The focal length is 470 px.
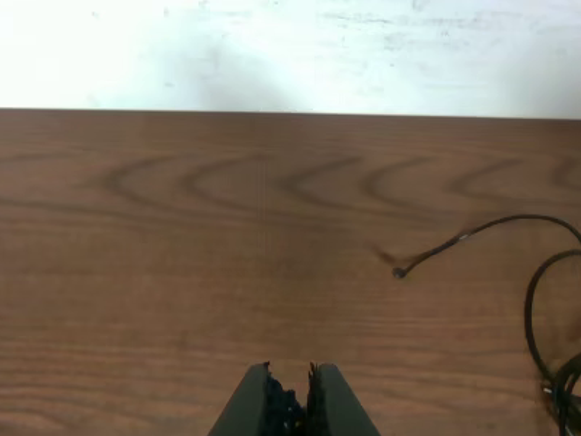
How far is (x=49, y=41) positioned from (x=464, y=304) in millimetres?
500

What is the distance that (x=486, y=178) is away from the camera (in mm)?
562

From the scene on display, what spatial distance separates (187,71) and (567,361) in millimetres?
498

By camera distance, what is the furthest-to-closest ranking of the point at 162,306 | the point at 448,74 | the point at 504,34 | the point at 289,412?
the point at 448,74, the point at 504,34, the point at 162,306, the point at 289,412

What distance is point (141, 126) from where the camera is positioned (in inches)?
21.94

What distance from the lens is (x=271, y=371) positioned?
437 mm

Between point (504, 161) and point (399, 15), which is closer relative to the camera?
point (399, 15)

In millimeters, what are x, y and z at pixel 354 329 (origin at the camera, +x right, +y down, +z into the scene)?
(63, 110, 462)

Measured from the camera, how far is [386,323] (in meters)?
0.468

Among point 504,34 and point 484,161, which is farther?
point 484,161

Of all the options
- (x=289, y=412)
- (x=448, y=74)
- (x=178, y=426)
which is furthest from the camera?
(x=448, y=74)

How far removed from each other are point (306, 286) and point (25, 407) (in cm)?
27.5

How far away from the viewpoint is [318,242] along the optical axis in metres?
0.504

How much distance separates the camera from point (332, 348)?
1.481 ft

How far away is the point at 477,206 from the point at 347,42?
237mm

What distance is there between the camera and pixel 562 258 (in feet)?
1.699

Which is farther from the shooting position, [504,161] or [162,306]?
[504,161]

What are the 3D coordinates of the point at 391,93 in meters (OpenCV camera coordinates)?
(0.121, -0.149, 0.564)

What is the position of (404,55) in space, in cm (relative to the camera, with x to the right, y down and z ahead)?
(12.5, -17.6, 51.2)

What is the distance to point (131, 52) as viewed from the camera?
49.4cm

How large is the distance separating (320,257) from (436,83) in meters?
0.250

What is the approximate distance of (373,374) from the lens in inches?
17.42

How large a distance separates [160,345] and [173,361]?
2.0 centimetres
